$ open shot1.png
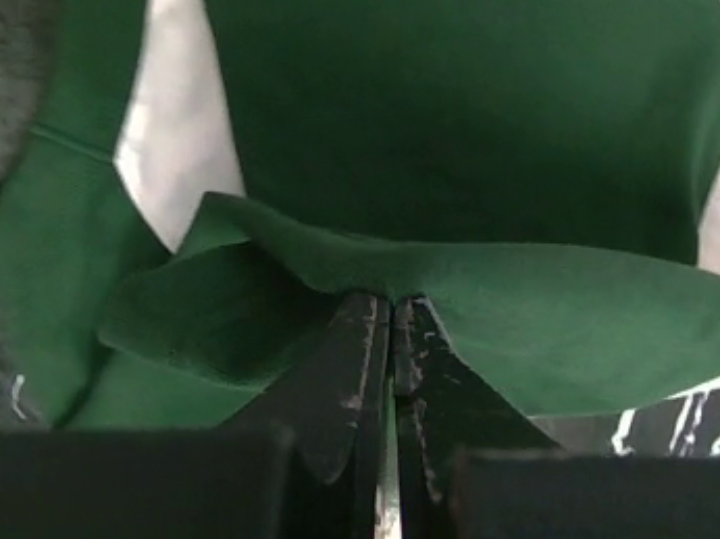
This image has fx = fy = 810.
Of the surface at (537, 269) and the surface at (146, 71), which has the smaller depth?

That's the surface at (537, 269).

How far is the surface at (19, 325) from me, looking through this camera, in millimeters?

The surface at (19, 325) sits about 271 millimeters away.

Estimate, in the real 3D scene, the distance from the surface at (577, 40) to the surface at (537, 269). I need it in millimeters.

About 122 millimeters, straight-line.

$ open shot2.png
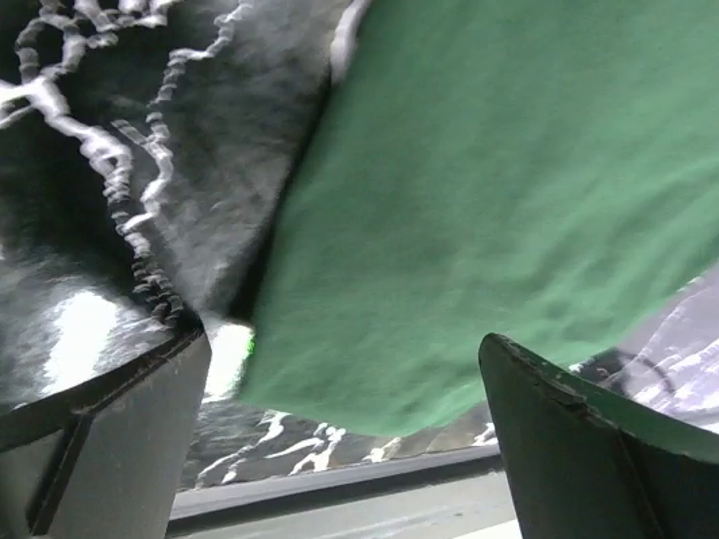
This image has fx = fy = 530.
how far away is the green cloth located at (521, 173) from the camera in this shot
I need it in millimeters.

Roughly 150 millimeters from the viewpoint.

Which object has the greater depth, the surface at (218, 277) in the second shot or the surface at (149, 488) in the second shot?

My answer is the surface at (218, 277) in the second shot.

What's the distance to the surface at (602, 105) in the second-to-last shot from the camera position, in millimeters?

Around 296 millimeters.

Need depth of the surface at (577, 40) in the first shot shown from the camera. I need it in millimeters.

282 millimeters, roughly.

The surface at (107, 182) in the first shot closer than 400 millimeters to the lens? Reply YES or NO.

YES.

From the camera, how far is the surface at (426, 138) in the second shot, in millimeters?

Estimated at 129 millimeters.

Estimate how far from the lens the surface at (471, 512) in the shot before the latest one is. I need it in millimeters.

It's 34 millimeters away.

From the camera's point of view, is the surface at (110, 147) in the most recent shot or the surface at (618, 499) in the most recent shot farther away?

It's the surface at (110, 147) in the most recent shot.

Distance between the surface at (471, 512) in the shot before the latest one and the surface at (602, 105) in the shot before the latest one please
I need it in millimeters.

285 millimeters

